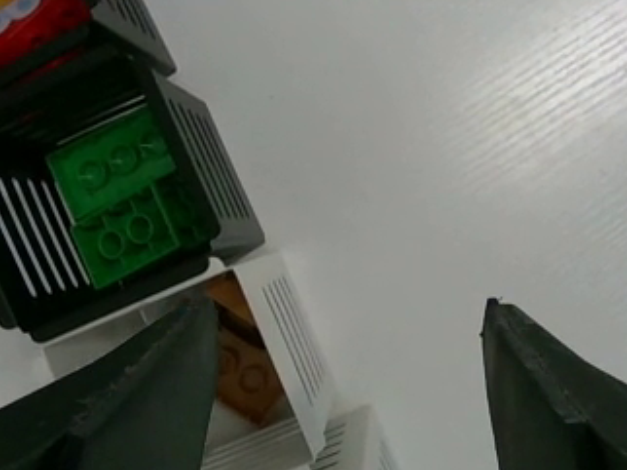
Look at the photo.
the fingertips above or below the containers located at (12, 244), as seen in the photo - Below.
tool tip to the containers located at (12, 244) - 18.8 centimetres.
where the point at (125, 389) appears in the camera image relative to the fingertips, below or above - Below.
